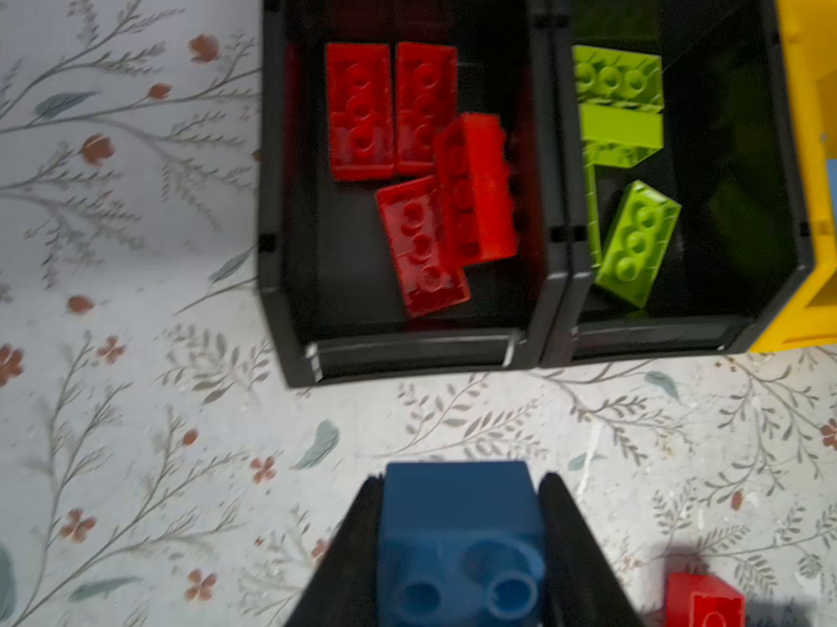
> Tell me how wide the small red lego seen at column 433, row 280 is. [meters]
0.027 meters
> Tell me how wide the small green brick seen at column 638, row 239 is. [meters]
0.036 meters
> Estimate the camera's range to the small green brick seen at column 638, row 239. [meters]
0.257 meters
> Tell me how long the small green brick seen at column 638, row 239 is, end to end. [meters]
0.064 meters
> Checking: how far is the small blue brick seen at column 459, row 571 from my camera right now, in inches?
3.0 inches
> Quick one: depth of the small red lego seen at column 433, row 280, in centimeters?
22.6 centimeters
